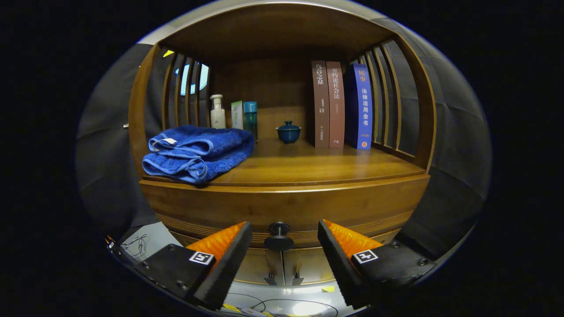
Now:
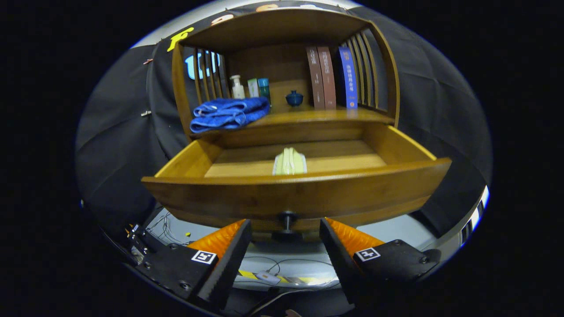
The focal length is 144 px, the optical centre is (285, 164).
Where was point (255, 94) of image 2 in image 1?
[239, 122]
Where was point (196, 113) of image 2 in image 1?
[151, 146]
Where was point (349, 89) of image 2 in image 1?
[362, 123]
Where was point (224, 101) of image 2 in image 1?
[193, 131]
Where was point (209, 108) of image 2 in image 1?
[165, 142]
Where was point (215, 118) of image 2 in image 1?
[169, 160]
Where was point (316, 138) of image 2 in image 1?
hidden
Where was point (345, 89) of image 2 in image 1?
[358, 123]
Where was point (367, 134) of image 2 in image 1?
hidden
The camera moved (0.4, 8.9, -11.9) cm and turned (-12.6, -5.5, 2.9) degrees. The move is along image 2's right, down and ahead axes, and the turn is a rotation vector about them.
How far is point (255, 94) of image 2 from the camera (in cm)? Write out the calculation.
In image 1: (239, 122)
Lens distortion: too large to triangulate
Depth by eye ~ 46.8 cm
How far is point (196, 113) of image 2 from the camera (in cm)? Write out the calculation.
In image 1: (151, 146)
Lens distortion: too large to triangulate
Depth by eye ~ 30.6 cm
